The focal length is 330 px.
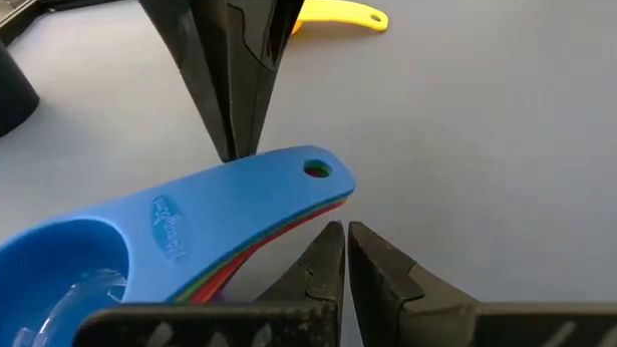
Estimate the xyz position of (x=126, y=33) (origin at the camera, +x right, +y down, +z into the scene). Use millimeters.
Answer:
(-211, -163, 382)

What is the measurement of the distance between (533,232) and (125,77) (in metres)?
0.34

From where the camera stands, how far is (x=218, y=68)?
113 mm

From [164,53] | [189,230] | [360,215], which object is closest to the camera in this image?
[189,230]

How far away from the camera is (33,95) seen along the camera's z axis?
1.004 ft

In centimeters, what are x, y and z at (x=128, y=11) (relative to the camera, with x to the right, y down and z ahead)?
(-23.5, -21.3, 43.1)

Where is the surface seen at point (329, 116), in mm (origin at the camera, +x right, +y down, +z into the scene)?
(15, -39, 222)

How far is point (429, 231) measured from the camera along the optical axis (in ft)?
0.51

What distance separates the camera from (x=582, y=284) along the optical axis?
12.7cm

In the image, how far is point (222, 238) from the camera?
0.10 meters

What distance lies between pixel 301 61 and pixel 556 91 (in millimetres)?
183

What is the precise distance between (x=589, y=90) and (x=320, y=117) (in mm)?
168

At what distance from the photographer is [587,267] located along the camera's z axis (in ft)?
0.43

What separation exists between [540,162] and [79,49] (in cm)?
45.9

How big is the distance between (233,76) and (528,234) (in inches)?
5.66

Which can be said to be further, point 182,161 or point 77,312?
point 182,161

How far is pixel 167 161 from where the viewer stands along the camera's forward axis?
0.22 meters

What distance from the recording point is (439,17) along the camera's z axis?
0.28 metres

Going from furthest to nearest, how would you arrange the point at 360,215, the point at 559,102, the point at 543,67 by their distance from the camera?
the point at 543,67, the point at 559,102, the point at 360,215

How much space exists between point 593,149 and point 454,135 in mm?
69

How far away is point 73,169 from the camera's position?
23.4 centimetres

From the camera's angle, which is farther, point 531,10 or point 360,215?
point 531,10
